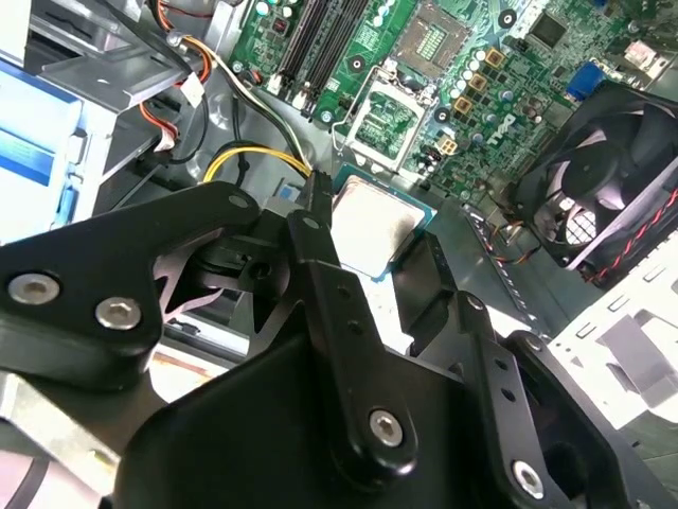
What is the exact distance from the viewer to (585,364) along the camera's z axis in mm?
474

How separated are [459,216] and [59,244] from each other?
0.311 meters

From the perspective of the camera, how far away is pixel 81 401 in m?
0.063

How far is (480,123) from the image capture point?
0.319m

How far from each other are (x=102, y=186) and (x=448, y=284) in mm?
202

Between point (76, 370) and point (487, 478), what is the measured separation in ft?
0.221

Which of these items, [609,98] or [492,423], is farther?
[609,98]

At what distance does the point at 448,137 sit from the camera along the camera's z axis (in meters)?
0.321

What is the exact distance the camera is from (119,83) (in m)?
0.193

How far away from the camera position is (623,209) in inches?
8.00

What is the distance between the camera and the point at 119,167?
0.231 m

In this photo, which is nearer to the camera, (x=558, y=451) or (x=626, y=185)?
(x=558, y=451)

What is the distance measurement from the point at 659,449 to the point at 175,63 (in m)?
2.729

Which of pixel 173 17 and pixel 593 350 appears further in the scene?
pixel 593 350

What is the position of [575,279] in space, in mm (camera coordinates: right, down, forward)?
(141, 17, 247)

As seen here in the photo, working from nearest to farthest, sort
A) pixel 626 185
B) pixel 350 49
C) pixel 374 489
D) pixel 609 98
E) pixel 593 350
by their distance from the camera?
pixel 374 489 → pixel 626 185 → pixel 609 98 → pixel 350 49 → pixel 593 350

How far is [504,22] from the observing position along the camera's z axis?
283mm

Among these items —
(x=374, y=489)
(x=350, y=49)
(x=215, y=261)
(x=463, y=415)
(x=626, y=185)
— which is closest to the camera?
(x=374, y=489)

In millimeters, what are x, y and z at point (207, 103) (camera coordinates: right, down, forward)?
(-101, -114, 322)

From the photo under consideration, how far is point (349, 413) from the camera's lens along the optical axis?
0.211 ft

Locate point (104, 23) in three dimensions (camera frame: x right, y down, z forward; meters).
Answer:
(-0.132, -0.128, 0.234)

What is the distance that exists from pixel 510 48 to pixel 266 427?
31.2 centimetres

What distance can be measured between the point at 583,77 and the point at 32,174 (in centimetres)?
34.4
